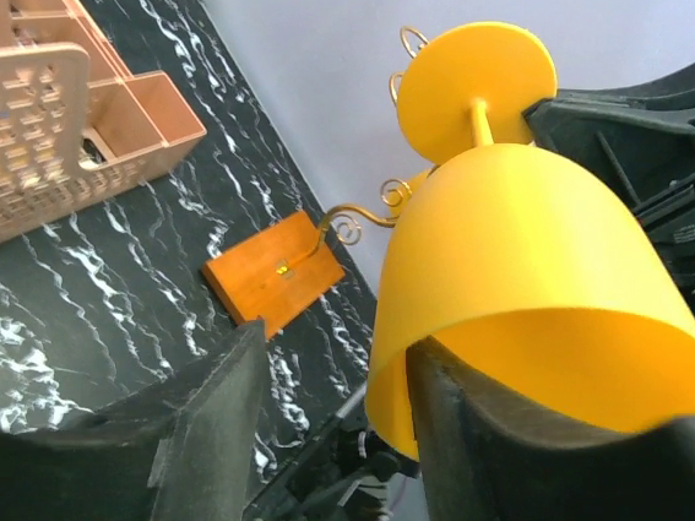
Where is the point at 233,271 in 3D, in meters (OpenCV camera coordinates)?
(-0.141, 0.014, 0.593)

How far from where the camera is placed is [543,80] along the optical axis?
0.734 ft

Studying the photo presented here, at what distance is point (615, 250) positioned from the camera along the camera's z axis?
110mm

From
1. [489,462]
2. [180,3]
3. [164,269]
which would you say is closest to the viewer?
[489,462]

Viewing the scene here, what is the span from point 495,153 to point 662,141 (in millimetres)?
147

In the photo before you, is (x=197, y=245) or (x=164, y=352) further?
(x=197, y=245)

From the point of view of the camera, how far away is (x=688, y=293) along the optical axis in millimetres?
324

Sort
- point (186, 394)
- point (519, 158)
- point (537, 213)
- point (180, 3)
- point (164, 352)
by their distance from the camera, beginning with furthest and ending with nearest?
point (180, 3), point (164, 352), point (519, 158), point (537, 213), point (186, 394)

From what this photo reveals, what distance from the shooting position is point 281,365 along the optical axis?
0.61 m

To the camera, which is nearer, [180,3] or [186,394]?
[186,394]

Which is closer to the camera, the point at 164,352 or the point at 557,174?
the point at 557,174

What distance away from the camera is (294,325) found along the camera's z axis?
2.159 feet

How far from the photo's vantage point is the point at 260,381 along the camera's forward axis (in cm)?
13.4

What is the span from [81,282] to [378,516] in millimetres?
461

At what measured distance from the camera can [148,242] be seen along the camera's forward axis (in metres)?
0.55

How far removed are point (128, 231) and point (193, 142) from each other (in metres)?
0.13

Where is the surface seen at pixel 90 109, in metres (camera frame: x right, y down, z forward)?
(-0.276, -0.162, 0.511)

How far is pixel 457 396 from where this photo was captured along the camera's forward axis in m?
0.09

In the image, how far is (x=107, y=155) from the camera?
0.55m

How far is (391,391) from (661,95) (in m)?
0.23

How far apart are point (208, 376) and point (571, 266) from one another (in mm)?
79

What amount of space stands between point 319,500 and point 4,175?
46.5 cm

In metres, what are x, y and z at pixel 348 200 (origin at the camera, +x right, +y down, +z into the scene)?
(0.002, -0.101, 0.818)
